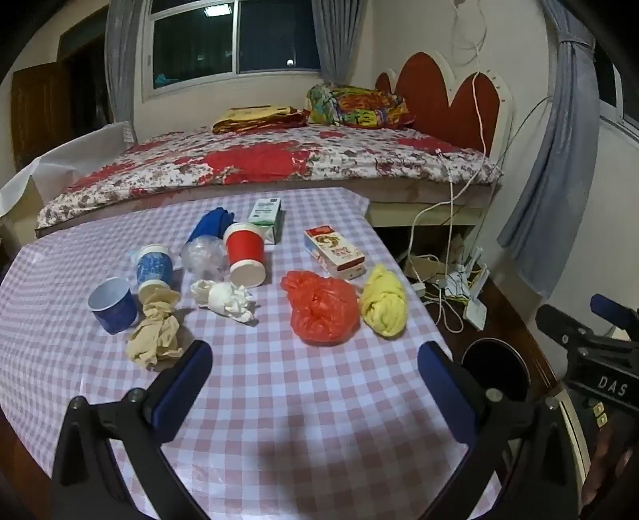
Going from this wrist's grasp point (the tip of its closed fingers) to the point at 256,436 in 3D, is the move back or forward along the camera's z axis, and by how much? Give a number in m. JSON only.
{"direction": "forward", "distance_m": 0.052}

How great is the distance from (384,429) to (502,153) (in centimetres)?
109.4

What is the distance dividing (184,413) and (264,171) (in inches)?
25.63

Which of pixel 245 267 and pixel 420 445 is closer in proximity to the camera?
pixel 420 445

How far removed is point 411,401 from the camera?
0.204 m

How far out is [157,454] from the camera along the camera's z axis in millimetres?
42

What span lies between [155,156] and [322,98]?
1.115 meters

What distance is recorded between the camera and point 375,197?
2.412ft

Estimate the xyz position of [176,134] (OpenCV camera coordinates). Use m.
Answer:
(-1.037, -1.052, 1.429)

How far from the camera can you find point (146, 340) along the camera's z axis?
0.228 metres

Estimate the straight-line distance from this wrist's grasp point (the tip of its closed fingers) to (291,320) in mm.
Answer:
148

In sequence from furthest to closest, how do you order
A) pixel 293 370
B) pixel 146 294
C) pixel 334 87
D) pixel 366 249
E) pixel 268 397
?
pixel 334 87 → pixel 366 249 → pixel 146 294 → pixel 293 370 → pixel 268 397

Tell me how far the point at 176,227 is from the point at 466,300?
104.4 cm

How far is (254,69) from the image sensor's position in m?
1.558

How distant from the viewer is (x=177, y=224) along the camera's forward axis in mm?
507

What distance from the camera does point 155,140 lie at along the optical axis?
1.292 m

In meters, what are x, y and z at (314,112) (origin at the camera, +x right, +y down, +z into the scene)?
(0.009, -1.048, 1.356)

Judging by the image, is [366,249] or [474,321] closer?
[366,249]

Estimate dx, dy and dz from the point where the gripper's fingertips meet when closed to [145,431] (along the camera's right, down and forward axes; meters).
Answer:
(-0.050, 0.012, -0.082)

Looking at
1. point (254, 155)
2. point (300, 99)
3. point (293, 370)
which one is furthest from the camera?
point (300, 99)

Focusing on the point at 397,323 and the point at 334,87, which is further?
the point at 334,87

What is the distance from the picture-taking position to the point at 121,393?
204 millimetres

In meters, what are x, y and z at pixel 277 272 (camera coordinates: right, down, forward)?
(-0.056, 0.000, 0.382)

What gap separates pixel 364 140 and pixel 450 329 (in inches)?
33.43

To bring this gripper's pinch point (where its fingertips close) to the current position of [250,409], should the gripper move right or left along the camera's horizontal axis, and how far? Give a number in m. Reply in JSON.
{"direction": "left", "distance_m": 0.063}

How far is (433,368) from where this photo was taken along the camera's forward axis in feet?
0.293

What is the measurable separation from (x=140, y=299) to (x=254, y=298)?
0.568 ft
